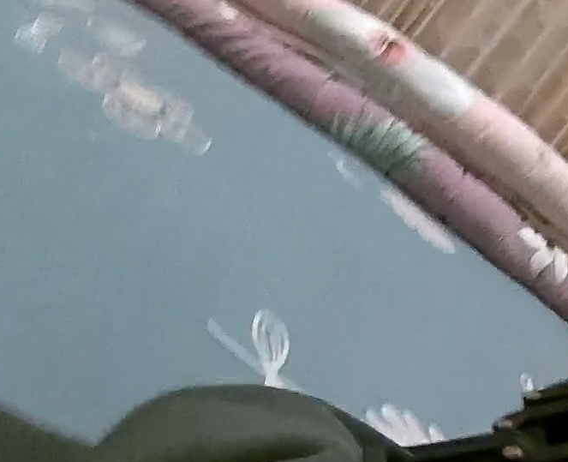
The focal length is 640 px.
Between the spot at (243, 28) and the spot at (294, 207), the object deeper in the scene is the spot at (243, 28).
Of the spot at (389, 206) and the spot at (480, 235), the one with the larger depth is the spot at (480, 235).
A string stretched from the spot at (389, 206) to the spot at (3, 251) would measure 675mm.
